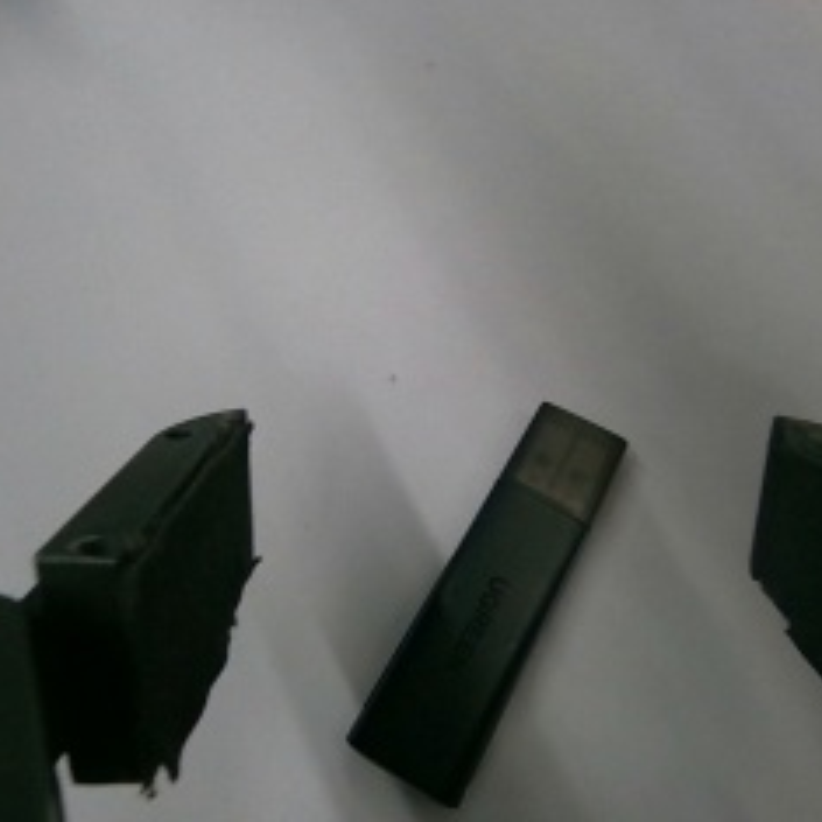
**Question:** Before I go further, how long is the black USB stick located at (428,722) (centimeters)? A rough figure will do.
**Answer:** I make the black USB stick located at (428,722) about 6 cm.

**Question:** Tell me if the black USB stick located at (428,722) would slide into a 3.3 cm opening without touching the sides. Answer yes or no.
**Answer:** Yes.

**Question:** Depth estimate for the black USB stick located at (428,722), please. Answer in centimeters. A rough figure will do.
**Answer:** It's 11 cm away.

